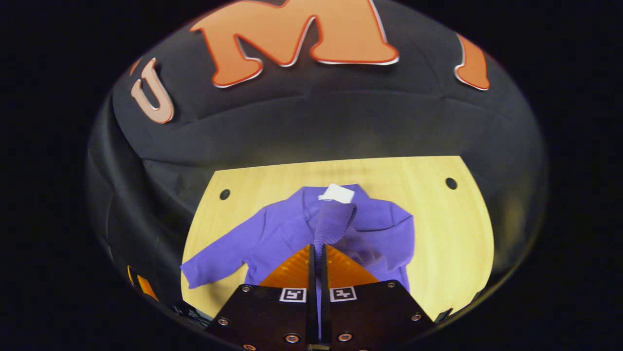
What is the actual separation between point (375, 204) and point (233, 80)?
1.607 feet

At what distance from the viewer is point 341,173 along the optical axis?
51.7 centimetres

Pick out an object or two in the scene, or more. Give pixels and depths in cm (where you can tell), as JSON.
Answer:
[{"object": "white tag", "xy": [337, 193], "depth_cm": 45.2}, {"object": "wooden table", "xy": [452, 229]}]

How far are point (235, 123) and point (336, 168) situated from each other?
14.22 inches

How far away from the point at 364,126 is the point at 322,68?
202 mm

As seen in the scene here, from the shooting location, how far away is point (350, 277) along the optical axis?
8.4 cm

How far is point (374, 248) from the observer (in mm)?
312

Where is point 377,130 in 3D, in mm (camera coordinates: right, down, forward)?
(175, -151, 376)

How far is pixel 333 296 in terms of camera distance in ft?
0.198

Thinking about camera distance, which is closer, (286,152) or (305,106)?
(305,106)

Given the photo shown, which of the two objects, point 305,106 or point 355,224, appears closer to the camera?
point 305,106

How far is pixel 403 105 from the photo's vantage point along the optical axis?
276 mm

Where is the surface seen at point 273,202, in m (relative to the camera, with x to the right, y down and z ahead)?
(-0.124, 0.081, 0.483)

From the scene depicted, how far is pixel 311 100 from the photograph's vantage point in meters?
0.293

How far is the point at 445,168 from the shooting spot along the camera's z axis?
0.447m

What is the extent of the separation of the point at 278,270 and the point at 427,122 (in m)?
0.473

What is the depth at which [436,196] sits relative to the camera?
0.387 metres

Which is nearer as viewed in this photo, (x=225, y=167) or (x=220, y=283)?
(x=220, y=283)
